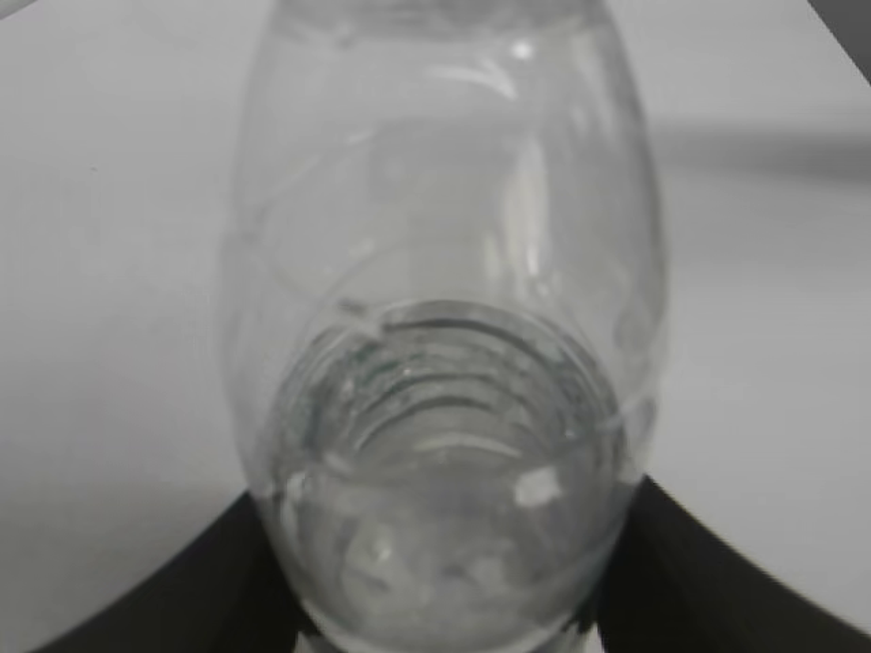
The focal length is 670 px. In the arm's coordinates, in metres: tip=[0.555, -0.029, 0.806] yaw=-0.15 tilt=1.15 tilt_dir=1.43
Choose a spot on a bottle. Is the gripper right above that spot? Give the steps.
Bottle: pixel (442, 259)
Where the gripper would land: (453, 620)
Gap right in the image ≈ -0.003 m
Gap up in the image ≈ 0.144 m
Image right, in the arm's axes = (cos(yaw), sin(yaw)) = (cos(-0.15), sin(-0.15)) = (0.989, -0.149)
Image up, in the arm's axes = (-sin(yaw), cos(yaw)) = (0.149, 0.989)
Move = gap right × image right + gap up × image up = -0.003 × (0.989, -0.149) + 0.144 × (0.149, 0.989) = (0.018, 0.143) m
Goal = tip + move = (0.555, -0.029) + (0.018, 0.143) = (0.573, 0.114) m
Length of the move = √(0.018² + 0.143²) = 0.144 m
Lined up (within 0.02 m)? 0.144 ≥ 0.02, so no
